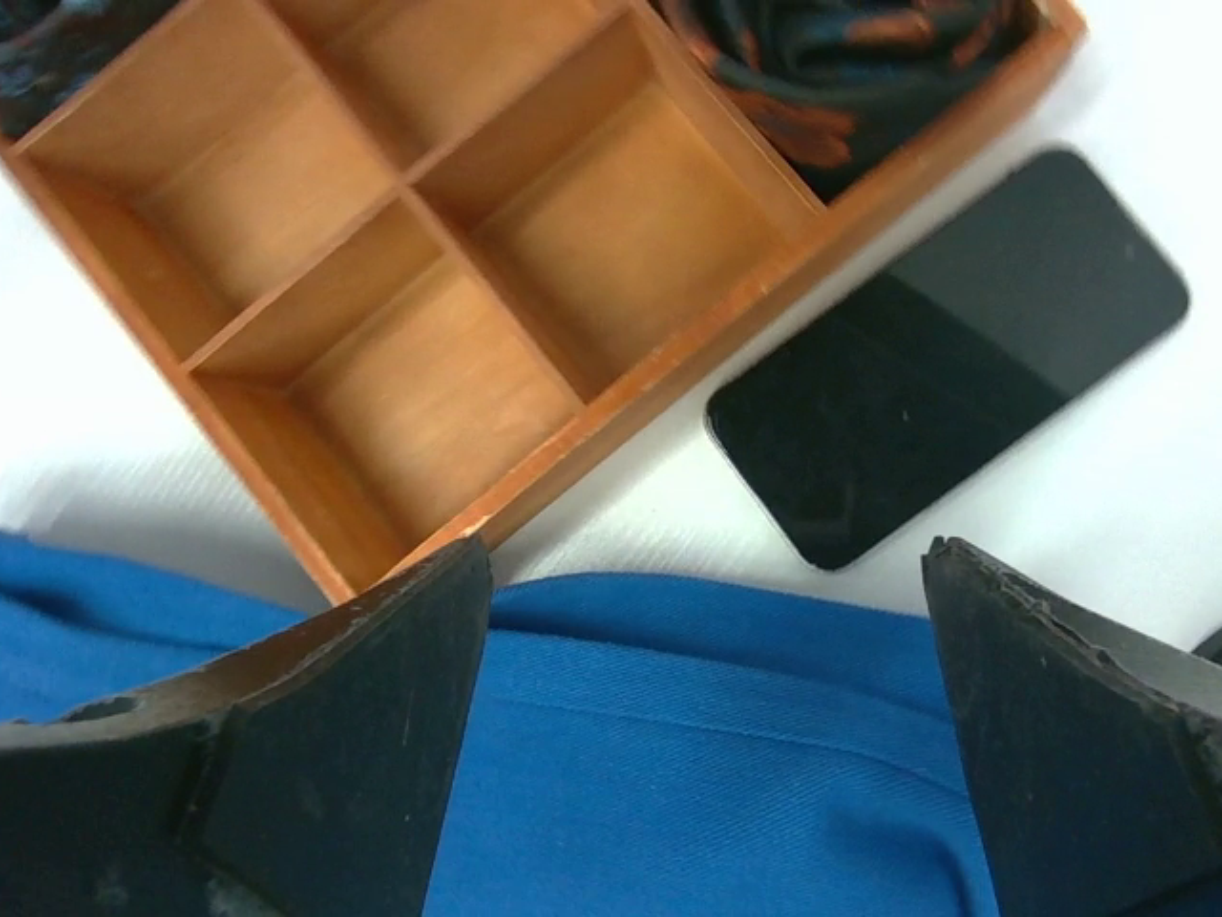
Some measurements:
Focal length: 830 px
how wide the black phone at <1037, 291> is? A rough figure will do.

About 67 millimetres

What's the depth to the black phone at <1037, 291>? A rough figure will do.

About 258 millimetres

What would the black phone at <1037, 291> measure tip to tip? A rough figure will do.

About 145 millimetres

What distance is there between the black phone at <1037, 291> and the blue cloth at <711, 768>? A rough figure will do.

About 174 millimetres

